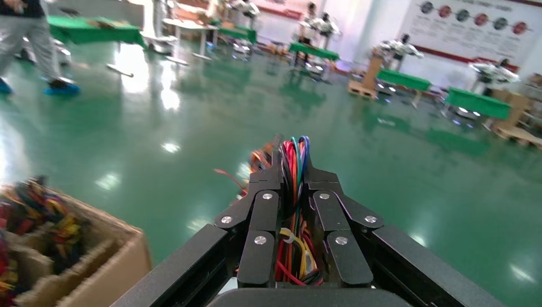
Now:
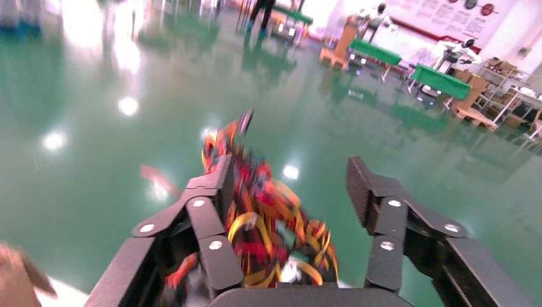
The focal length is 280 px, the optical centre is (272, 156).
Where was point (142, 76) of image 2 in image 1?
[184, 118]
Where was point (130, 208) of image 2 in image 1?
[178, 233]
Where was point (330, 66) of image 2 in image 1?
[359, 97]
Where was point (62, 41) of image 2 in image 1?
[121, 93]
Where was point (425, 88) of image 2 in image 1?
[461, 111]
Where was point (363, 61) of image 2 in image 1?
[393, 89]
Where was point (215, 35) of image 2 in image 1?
[247, 77]
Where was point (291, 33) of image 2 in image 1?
[318, 69]
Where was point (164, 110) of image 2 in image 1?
[205, 147]
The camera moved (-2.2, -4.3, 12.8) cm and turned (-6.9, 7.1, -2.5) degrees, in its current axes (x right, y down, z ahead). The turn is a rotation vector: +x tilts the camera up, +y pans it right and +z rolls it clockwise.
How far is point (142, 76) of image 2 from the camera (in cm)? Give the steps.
Match in image 1: (184, 118)
Lens distortion: small
With the camera's turn undone = (184, 118) rotated by (6.9, -7.1, 2.5) degrees = (144, 75)
Parallax in x = 144 - 142 = 2 px, too small to triangulate
Depth ≈ 255.8 cm
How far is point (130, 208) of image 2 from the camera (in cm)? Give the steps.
Match in image 1: (178, 233)
Lens distortion: small
With the camera's turn undone = (178, 233) rotated by (6.9, -7.1, 2.5) degrees = (138, 196)
Parallax in y = 196 - 208 = -12 px
Pixels from centre = 196 - 156 = 40 px
Depth = (focal length · move down - pixels from centre · move ahead) / parallax = (280 · (-4.3) - 40 · 12.8) / (-12) = (-1204 - 512) / (-12) = -1716 / (-12) = 143.0 cm
